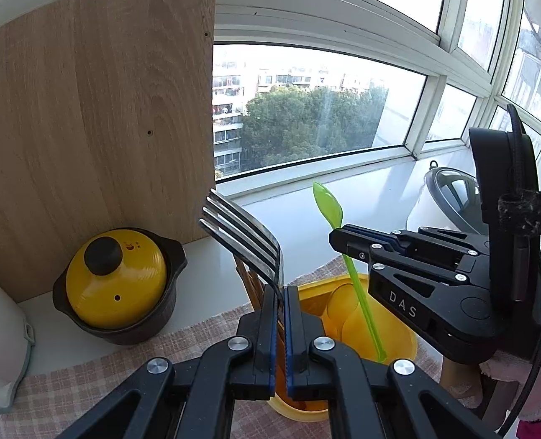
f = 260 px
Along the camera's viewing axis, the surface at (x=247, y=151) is 53.3 cm out.
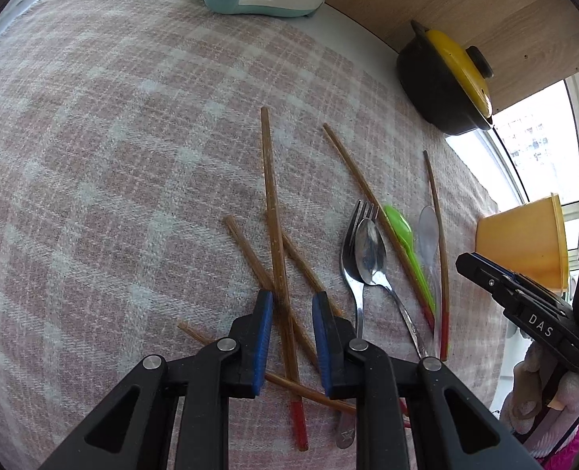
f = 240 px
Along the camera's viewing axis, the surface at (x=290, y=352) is 12.8 cm out.
